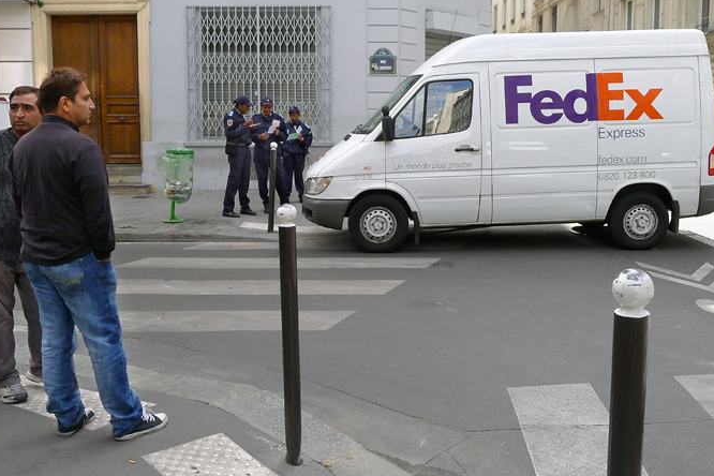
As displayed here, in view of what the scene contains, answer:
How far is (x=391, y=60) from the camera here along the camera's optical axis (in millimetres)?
15361

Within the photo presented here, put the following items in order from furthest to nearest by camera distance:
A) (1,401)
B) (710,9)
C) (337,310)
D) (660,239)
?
(710,9)
(660,239)
(337,310)
(1,401)

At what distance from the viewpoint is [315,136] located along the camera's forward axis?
52.0 ft

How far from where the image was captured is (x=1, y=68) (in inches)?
630

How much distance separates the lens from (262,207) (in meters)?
13.5

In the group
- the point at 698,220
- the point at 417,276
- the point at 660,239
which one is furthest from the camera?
the point at 698,220

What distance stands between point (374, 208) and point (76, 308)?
566 centimetres

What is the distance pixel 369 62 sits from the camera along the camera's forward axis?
608 inches

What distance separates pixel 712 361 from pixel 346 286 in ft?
11.0

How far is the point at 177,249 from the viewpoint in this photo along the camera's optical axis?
9.81 metres

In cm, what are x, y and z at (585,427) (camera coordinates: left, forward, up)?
(-117, 399, -97)

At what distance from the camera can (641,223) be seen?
902cm

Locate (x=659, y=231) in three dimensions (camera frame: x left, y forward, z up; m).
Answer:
(-3.55, 9.04, 0.08)

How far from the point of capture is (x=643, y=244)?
9.05m

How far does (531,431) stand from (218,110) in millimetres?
12896

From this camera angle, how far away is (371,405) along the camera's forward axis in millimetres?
4369

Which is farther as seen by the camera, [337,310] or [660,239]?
[660,239]

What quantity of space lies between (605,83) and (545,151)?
40.9 inches

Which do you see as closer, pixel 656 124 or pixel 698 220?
pixel 656 124

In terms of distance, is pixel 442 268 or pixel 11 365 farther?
pixel 442 268

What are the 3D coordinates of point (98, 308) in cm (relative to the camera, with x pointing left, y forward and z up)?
(119, 365, -32)

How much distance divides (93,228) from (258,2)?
1279cm

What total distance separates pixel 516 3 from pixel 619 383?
47.0 m
